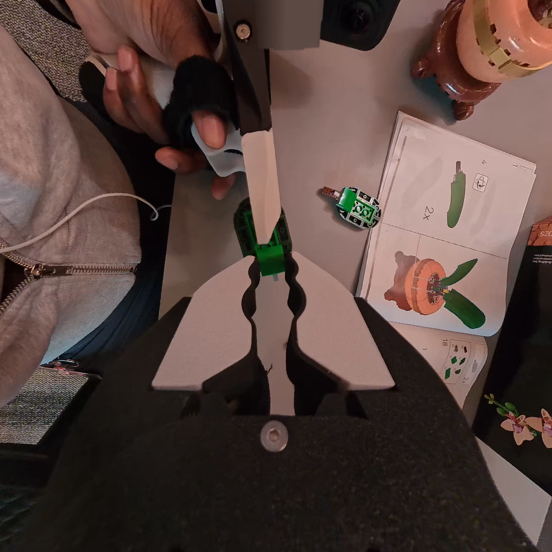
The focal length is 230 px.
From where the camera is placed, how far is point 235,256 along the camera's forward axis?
8.19 inches

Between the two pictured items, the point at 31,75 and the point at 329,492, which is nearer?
the point at 329,492

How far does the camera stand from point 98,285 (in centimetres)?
21.5

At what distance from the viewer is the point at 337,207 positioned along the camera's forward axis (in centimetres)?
21.9

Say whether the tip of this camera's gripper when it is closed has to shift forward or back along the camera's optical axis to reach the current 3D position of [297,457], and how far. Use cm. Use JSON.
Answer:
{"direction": "back", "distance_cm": 9.7}

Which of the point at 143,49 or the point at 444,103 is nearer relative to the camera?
the point at 143,49

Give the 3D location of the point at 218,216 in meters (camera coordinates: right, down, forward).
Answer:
(-0.050, -0.051, 0.200)

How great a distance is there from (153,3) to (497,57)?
8.79 inches

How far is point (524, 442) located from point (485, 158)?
0.976 feet

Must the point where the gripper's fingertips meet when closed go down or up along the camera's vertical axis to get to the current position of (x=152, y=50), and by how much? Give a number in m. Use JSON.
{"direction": "up", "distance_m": 0.109}

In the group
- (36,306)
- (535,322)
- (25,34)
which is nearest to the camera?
(36,306)

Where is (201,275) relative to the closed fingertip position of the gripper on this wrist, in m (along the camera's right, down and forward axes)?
(-0.064, 0.010, 0.061)

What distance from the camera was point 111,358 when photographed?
0.984ft

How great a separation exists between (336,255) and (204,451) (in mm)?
202

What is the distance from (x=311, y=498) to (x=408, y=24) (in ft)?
1.090

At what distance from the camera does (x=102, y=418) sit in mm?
56

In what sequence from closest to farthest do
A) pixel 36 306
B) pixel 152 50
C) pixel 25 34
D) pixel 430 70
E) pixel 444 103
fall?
pixel 152 50 → pixel 36 306 → pixel 430 70 → pixel 444 103 → pixel 25 34

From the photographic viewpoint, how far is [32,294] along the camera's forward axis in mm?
163

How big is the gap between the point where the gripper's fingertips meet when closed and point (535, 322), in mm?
304

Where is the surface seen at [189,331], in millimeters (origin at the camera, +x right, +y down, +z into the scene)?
(-29, 19, 79)

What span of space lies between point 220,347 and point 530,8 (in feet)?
0.929

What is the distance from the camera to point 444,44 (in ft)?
0.625

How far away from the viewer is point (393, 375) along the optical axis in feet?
0.215

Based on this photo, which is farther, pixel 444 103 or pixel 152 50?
pixel 444 103

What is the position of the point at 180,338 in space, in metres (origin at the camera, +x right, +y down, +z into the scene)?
(-0.031, 0.020, 0.076)

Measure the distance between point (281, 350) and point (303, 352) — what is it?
0.165 metres

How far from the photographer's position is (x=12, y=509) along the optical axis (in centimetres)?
23.5
